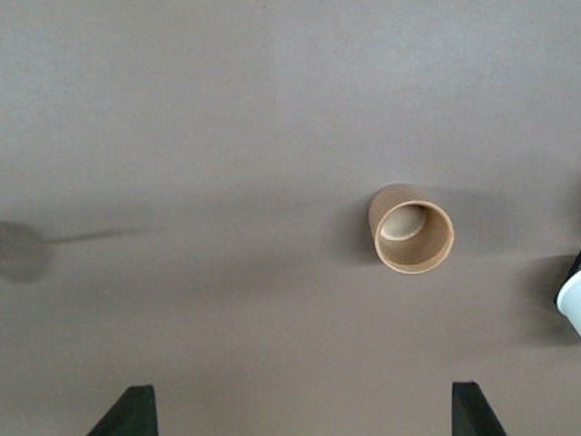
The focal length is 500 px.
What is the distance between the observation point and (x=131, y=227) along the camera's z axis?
0.670 metres

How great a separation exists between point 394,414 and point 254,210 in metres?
0.346

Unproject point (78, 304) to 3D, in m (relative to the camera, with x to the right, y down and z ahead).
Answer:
(-0.281, 0.115, 0.700)

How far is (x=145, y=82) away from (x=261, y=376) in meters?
0.415

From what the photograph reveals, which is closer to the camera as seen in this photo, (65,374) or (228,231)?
(228,231)

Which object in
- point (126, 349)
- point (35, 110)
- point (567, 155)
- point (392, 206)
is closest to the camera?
point (392, 206)

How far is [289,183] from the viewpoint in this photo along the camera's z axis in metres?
0.639

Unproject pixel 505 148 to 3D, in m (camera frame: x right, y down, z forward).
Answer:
(0.269, -0.087, 0.605)

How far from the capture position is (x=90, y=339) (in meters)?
0.711

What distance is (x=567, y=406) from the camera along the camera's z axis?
0.673 meters

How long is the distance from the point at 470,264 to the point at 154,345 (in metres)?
0.438

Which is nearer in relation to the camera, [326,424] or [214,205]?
[214,205]

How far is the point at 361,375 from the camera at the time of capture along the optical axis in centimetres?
68.9

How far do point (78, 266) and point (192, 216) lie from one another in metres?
0.169

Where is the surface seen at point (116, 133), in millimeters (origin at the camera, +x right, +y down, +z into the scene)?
(-216, -106, 645)

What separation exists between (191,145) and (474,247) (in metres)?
0.384

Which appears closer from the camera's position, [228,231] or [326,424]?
[228,231]

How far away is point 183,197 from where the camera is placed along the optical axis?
65.6 centimetres

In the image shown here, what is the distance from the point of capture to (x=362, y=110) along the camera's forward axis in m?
0.612

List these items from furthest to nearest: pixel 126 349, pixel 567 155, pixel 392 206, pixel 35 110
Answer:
pixel 126 349 > pixel 35 110 > pixel 567 155 > pixel 392 206

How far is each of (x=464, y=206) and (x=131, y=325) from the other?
1.540 feet

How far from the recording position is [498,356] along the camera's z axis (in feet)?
2.183

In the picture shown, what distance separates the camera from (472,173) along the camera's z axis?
0.615 m
